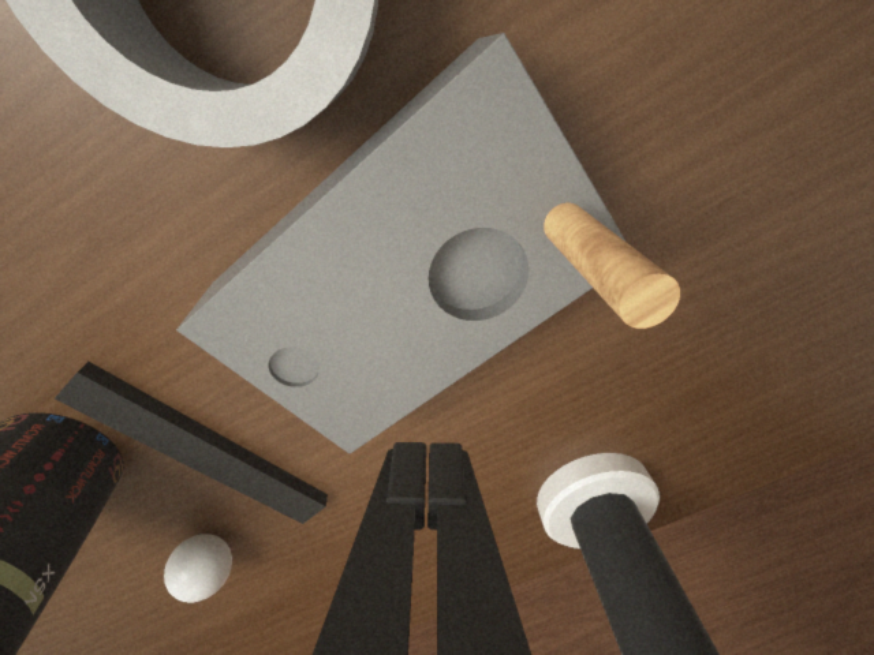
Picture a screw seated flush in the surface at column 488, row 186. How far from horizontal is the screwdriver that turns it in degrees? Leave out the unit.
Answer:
90
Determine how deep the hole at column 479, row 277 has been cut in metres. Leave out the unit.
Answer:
0.01
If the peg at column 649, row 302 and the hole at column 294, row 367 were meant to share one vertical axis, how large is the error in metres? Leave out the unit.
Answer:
0.14
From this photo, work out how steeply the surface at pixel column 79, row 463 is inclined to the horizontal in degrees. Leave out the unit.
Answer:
88
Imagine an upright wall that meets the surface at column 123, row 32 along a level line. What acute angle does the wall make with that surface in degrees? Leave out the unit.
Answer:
0
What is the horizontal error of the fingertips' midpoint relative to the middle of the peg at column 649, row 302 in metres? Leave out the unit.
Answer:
0.07
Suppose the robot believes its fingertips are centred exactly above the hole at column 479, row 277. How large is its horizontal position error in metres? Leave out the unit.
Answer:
0.03
